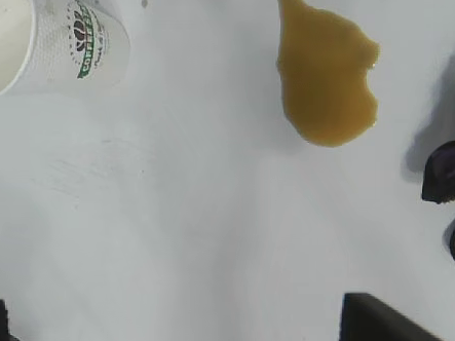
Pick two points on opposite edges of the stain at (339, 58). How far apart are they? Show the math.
Actual size ≈ 5.9 cm
Edges: (277, 59), (376, 58)
Size in pixels = sqrt((376 - 277)^2 + (59 - 58)^2) = 99 px
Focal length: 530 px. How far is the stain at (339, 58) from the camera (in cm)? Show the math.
Depth = focal length * actual size / size in pixels = 530 * 5.9 / 99 = 31.6 cm
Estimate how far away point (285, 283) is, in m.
0.351
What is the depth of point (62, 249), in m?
0.442
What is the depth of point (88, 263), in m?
0.429
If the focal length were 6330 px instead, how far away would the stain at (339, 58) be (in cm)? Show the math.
Depth = focal length * actual size / size in pixels = 6330 * 5.9 / 99 = 377.2 cm
